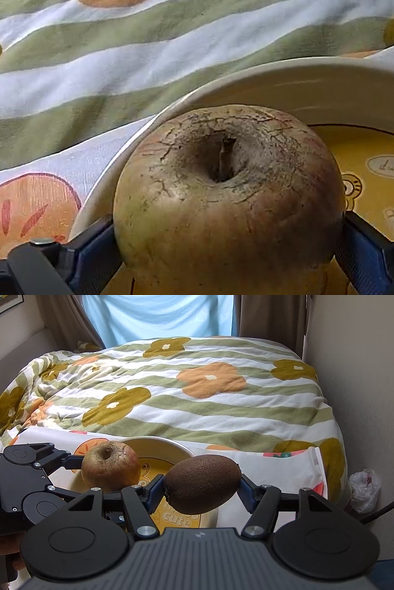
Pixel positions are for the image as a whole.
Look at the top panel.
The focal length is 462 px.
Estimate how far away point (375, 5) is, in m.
0.535
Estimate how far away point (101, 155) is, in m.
0.224
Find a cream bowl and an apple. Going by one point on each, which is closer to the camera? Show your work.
Cream bowl: at (361, 84), depth: about 19.9 cm
Apple: at (229, 214), depth: about 11.1 cm
Compare the depths: 11.1 < 19.9
Answer: apple
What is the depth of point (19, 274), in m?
0.085
